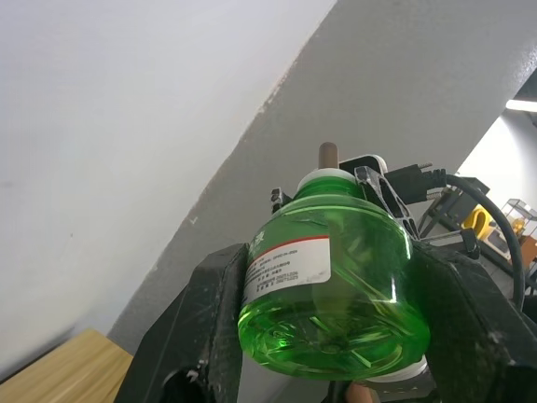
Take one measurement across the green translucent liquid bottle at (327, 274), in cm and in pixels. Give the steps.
Real size ≈ 3.5 cm
Opposite edges: (246, 274), (403, 274)
Size in pixels = 403 - 246 = 157 px
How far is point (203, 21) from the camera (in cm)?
33.4
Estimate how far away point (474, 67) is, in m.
0.68
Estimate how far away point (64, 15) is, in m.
0.20
